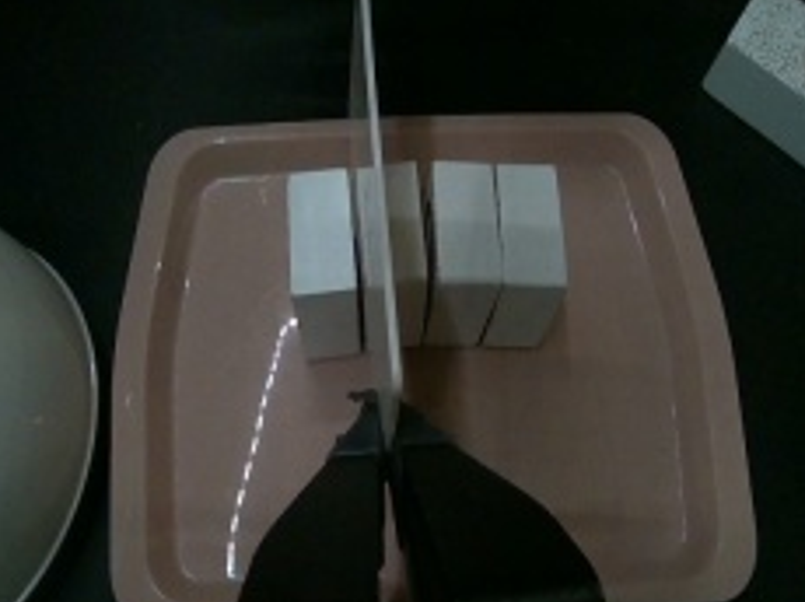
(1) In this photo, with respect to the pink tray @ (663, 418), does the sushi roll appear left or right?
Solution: Left.
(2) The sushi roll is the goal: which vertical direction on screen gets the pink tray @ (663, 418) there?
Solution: Up.
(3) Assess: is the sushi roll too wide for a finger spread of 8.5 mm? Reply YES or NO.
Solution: YES.
